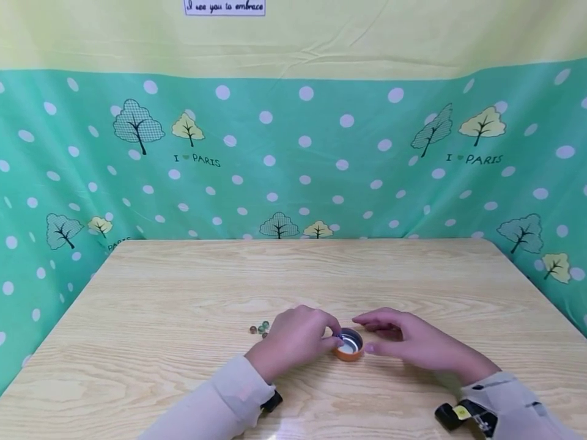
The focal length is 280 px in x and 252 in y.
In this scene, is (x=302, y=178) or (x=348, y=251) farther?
(x=348, y=251)

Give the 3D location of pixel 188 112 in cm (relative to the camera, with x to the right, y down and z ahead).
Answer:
(-21.1, -24.0, 55.4)

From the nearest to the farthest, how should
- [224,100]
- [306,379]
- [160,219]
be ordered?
1. [306,379]
2. [224,100]
3. [160,219]

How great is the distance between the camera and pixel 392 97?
1.746ft

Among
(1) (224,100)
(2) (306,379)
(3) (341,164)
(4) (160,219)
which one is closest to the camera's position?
(2) (306,379)

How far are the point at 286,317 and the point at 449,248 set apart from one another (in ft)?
1.727

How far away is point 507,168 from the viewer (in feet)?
2.158

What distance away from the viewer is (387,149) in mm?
595

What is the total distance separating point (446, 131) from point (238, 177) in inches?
17.87

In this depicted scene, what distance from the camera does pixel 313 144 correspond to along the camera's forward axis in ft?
1.969

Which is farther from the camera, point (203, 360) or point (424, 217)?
point (424, 217)

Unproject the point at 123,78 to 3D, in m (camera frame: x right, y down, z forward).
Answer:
(-0.326, -0.302, 0.513)

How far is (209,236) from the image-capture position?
77.6cm

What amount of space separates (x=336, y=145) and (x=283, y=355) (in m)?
0.440

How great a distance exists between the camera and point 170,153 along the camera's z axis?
619mm

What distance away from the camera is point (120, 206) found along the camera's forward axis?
70.9 centimetres

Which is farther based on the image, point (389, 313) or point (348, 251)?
point (348, 251)

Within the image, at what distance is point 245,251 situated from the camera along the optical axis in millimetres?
728

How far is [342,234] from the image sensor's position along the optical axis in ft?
2.550

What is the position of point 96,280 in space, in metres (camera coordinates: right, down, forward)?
(-0.474, 0.161, 0.636)

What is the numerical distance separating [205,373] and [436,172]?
2.178 feet

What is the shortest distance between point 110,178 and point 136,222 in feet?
0.490

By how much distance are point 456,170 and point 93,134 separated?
2.616 feet
